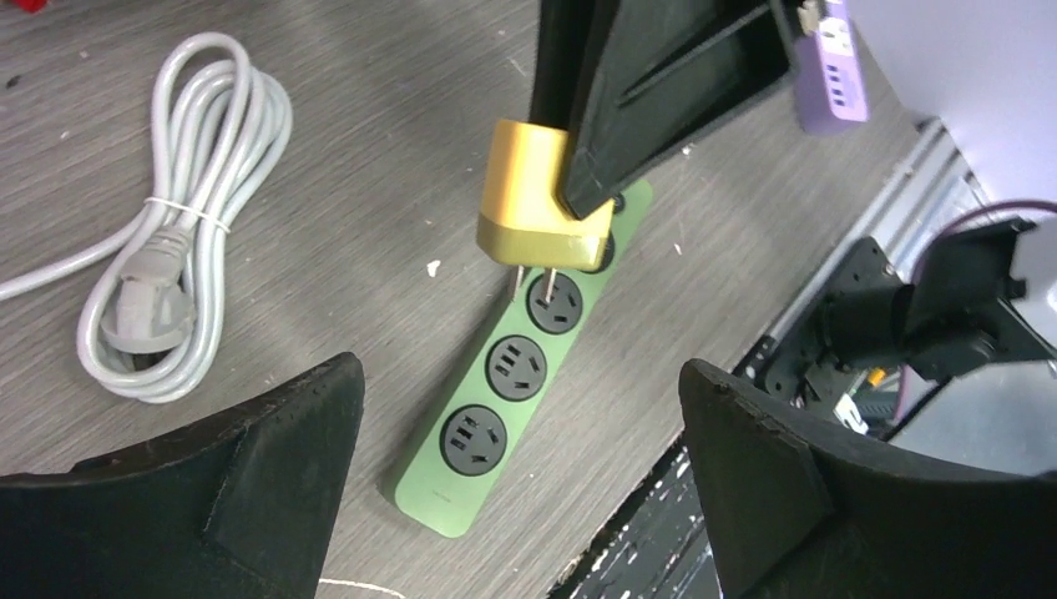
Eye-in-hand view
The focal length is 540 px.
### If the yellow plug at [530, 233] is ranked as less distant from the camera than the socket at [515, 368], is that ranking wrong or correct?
Correct

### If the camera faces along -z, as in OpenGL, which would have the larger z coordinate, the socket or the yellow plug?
The yellow plug

